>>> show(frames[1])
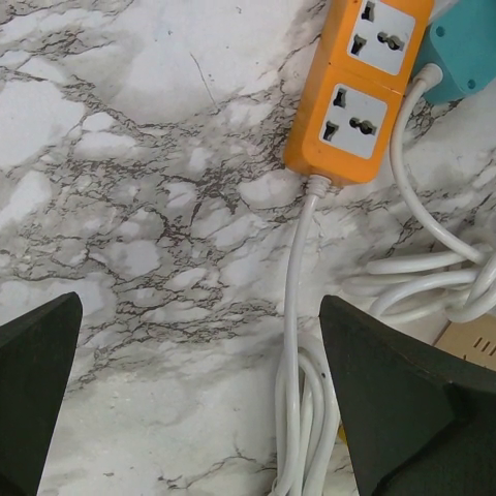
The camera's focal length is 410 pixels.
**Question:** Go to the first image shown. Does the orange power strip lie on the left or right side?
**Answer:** right

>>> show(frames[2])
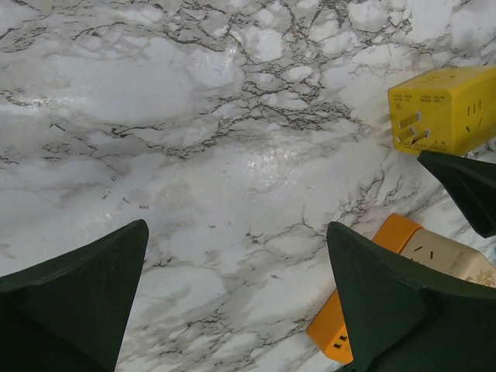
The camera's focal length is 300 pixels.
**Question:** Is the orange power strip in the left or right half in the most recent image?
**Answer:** right

